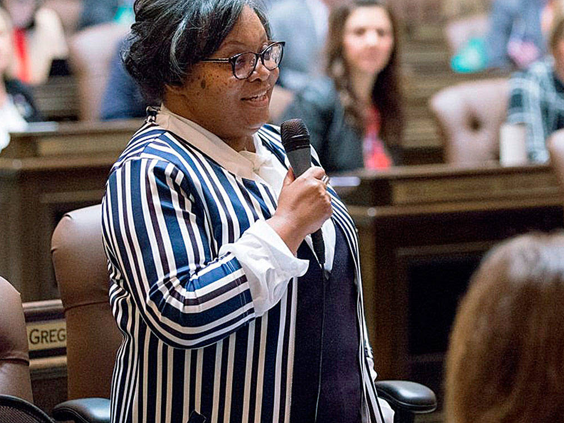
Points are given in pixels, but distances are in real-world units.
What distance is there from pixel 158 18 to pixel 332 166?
401 centimetres

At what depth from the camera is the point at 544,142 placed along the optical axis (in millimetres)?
8340

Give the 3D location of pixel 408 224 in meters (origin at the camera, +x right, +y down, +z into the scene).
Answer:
(0.38, 0.04, 6.95)

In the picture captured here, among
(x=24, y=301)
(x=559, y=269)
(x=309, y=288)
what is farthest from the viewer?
(x=24, y=301)

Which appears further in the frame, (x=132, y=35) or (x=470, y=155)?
(x=470, y=155)

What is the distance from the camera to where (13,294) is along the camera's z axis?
3.87 meters

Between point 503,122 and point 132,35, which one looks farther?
point 503,122

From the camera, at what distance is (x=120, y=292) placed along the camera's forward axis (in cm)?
332

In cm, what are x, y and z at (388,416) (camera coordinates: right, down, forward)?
(17, 33, 369)

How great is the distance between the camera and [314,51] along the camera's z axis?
10414mm

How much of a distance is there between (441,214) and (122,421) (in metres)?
3.83

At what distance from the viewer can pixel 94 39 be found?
1057cm

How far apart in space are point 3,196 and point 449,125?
2.07 m

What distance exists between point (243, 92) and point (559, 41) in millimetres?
5204

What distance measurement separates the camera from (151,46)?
3368 mm

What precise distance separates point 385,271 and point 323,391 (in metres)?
3.57

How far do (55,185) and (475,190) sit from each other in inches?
59.5

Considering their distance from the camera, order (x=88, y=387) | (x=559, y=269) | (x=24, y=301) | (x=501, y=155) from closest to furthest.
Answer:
1. (x=559, y=269)
2. (x=88, y=387)
3. (x=24, y=301)
4. (x=501, y=155)

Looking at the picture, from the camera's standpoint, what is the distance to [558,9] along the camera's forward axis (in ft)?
27.6

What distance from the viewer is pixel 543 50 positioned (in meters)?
12.0

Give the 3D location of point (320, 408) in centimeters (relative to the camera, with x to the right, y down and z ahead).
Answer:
(6, 28, 331)

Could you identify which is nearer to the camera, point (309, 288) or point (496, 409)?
point (496, 409)

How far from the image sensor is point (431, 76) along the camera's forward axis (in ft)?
39.3
